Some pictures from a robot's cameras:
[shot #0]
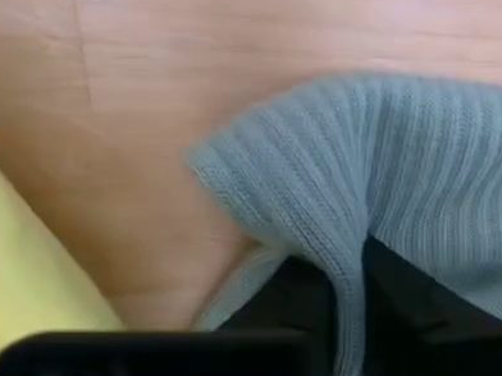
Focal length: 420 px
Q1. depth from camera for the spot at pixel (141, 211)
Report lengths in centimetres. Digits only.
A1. 9.2

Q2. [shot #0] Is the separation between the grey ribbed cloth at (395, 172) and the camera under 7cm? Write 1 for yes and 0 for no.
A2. 0

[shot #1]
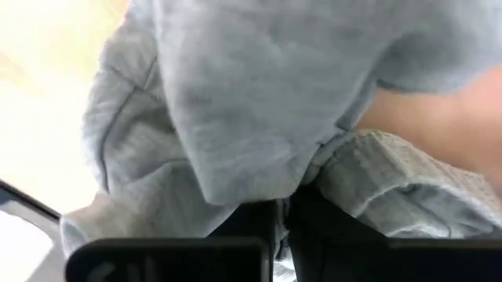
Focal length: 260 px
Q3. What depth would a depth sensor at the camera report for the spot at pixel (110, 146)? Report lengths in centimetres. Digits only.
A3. 9.4

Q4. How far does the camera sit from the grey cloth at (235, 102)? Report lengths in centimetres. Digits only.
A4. 8.2

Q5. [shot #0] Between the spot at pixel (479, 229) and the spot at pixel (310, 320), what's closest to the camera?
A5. spot at pixel (310, 320)

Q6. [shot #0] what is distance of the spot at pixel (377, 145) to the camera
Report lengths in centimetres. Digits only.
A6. 9.3

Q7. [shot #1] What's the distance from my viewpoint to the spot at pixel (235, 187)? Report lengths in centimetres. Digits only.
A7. 8.8

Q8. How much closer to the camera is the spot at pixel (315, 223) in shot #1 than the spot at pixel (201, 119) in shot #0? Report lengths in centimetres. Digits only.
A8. 2.0

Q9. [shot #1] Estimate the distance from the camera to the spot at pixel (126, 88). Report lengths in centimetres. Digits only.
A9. 9.0

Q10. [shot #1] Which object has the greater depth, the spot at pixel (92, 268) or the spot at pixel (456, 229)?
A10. spot at pixel (456, 229)

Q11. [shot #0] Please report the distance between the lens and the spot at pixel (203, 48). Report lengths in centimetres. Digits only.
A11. 8.0

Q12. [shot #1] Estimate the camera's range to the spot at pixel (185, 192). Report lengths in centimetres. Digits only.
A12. 9.8

